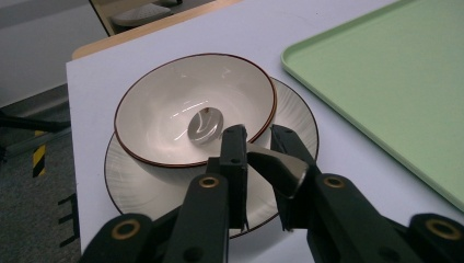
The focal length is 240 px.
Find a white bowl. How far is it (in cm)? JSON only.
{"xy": [219, 81], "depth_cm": 20.8}
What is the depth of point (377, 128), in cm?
22.0
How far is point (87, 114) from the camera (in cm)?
28.5
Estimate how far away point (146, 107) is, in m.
0.19
